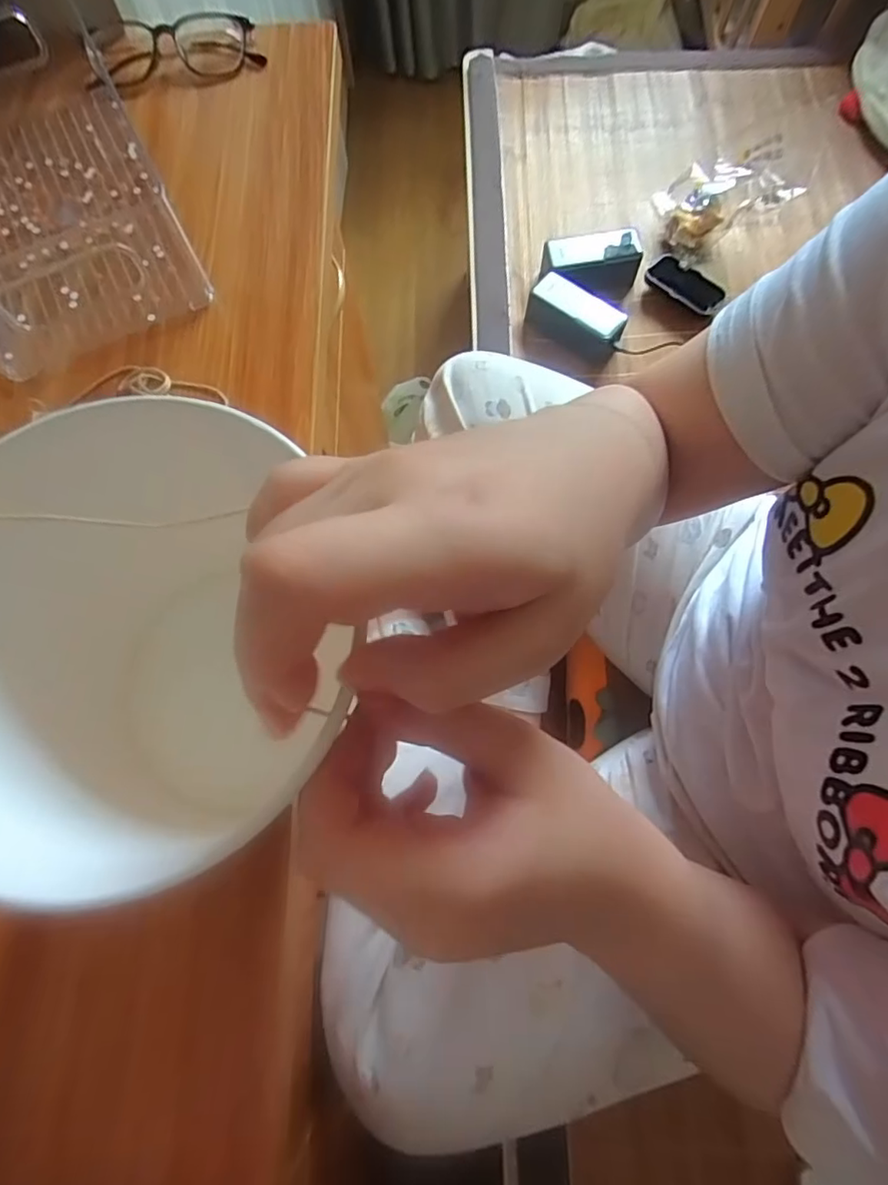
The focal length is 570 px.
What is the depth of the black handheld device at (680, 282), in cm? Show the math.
Edges: (651, 265), (721, 307)
Real size ≈ 11.2 cm
Size in the image = √((721 − 651)² + (307 − 265)²) = 82 px
Distance = focal length × real size / size in the image = 570 × 11.2 / 82 = 77.9 cm
